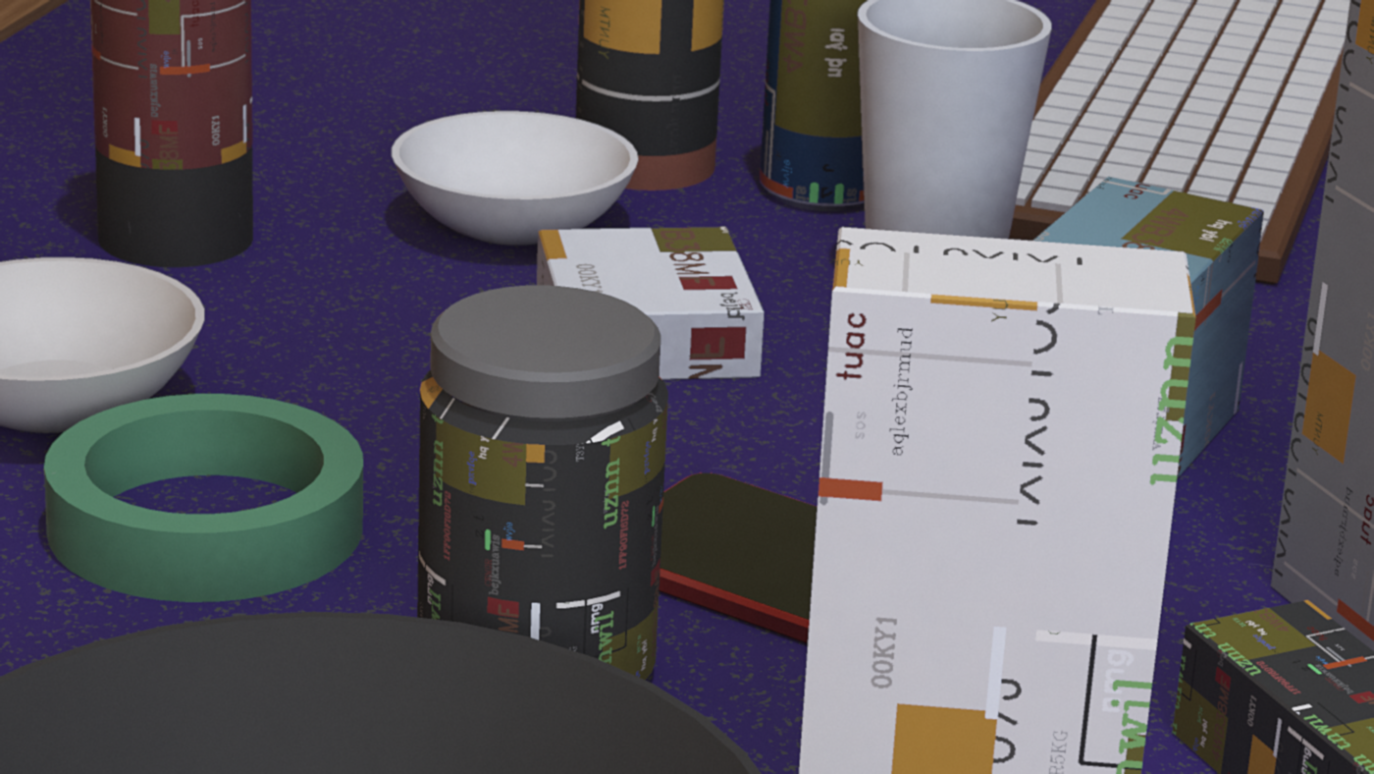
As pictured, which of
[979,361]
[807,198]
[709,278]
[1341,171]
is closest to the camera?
[979,361]

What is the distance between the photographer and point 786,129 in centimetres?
133.2

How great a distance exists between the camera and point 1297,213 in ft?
4.37

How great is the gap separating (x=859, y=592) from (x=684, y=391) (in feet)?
1.18

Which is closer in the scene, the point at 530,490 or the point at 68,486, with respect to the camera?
the point at 530,490

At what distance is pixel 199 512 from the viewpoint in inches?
42.38

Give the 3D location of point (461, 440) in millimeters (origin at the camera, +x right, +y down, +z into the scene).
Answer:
(-63, 15, 930)

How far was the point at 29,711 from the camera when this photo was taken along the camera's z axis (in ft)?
2.91

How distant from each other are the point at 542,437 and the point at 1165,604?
0.24m

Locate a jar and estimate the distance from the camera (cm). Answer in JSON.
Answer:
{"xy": [545, 470], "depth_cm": 92.5}

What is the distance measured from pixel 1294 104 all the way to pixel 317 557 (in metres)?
0.58

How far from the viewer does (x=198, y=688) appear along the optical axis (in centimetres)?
91.4

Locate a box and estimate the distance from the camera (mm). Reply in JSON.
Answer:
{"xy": [669, 290], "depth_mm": 1194}

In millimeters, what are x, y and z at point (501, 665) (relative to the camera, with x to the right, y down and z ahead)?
(-52, 77, 917)

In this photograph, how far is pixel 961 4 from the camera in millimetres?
1266

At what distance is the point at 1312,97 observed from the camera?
1447 mm

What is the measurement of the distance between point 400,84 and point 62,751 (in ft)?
2.01

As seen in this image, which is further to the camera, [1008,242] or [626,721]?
[626,721]

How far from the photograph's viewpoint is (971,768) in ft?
2.77
